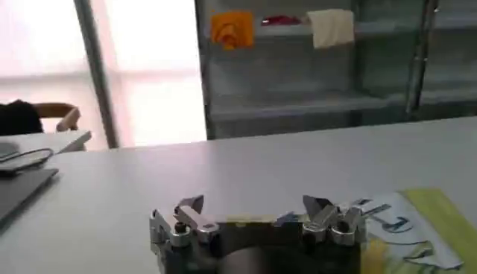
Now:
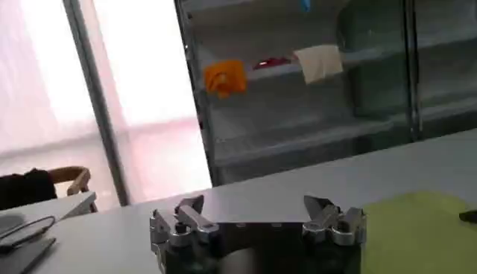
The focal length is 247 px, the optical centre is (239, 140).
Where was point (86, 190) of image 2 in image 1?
[76, 128]
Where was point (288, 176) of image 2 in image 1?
[289, 139]
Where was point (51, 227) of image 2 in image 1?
[50, 158]
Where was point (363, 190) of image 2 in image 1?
[362, 160]
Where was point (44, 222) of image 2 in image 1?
[40, 153]
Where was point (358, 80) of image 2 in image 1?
[365, 53]
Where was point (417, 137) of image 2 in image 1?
[409, 118]
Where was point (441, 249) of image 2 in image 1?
[430, 217]
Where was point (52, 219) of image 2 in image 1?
[49, 151]
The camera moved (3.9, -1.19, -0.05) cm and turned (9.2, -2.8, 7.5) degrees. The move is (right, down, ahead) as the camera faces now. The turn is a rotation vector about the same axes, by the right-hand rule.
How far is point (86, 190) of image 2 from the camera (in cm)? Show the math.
Same point in image 1: (76, 128)
Lens distortion: small
With the camera's turn undone = (76, 128) rotated by (-9.2, 2.8, -7.5) degrees = (93, 188)
Disparity in x = 93 − 86 = 7 px, too small to triangulate
Estimated depth ≈ 136.9 cm
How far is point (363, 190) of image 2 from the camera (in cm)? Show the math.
Same point in image 1: (362, 160)
Lens distortion: small
With the camera's turn undone = (362, 160) rotated by (-9.2, 2.8, -7.5) degrees = (385, 184)
Disparity in x = 385 − 363 = 22 px
Pixels from centre = 385 − 239 = 146 px
Depth = (focal length × move right − pixels from centre × move ahead) / disparity = (247 × 3.9 − 146 × (-0.05)) / 22 = (963.3 − (-7.3)) / 22 = 970.6 / 22 = 44.1 cm
